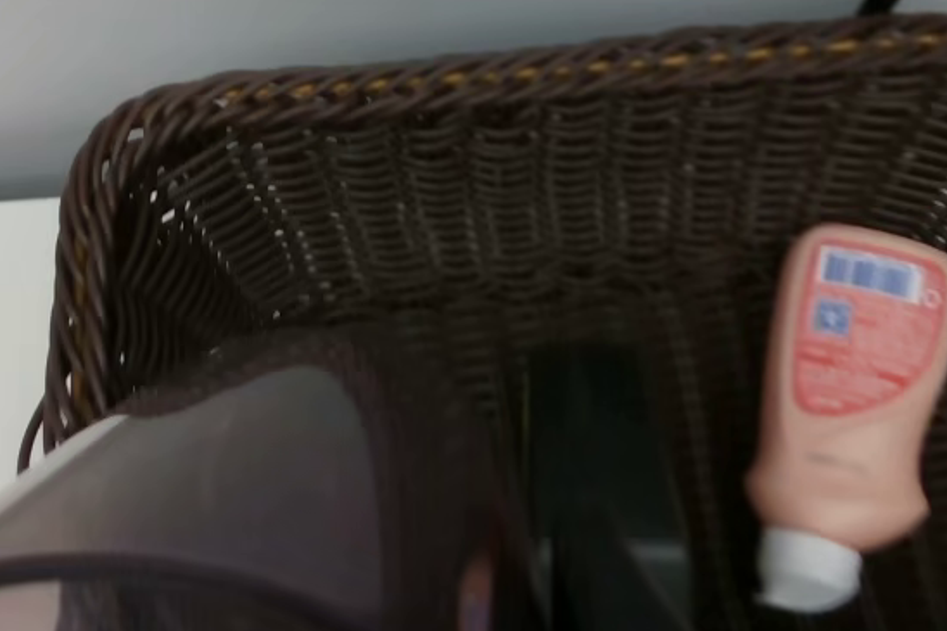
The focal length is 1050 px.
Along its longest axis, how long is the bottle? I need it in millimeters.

About 112 millimetres.

